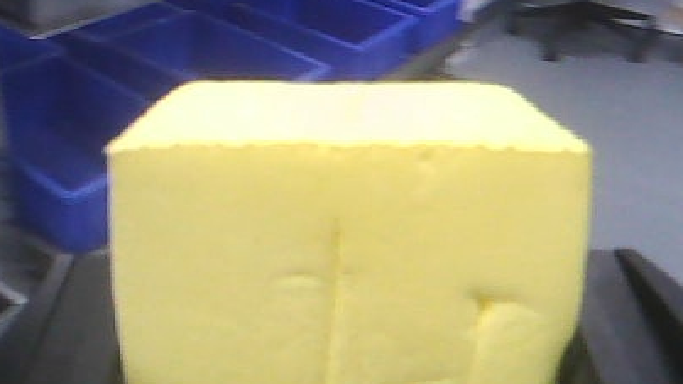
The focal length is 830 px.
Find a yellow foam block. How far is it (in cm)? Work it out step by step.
Position in the image: (347, 261)
Endpoints: (115, 299), (579, 299)
Size in pixels = 579 − 115 = 464 px
True size ≈ 5.0 cm
Distance from the camera = focal length × true size / size in pixels = 830 × 5.0 / 464 = 8.9 cm
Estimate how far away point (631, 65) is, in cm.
319.1
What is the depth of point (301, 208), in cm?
8.6
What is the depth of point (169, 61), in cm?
225.4
